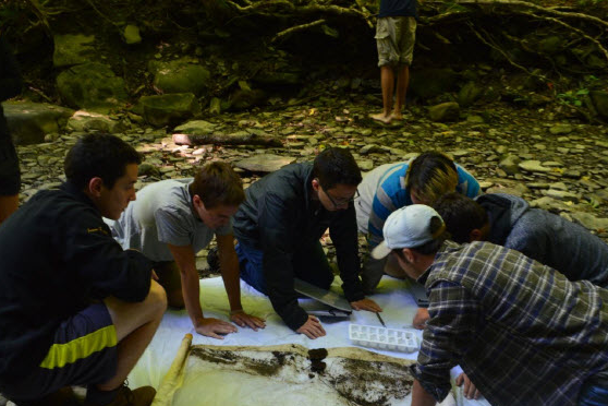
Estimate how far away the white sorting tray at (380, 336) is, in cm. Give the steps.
Endpoints: (348, 333), (420, 343)
Real size ≈ 36.2 cm
Size in pixels = √((420 - 348)² + (343 - 333)²) = 73 px
Focal length ≈ 500 px
Depth = focal length · real size / size in pixels = 500 · 36.2 / 73 = 247.9 cm
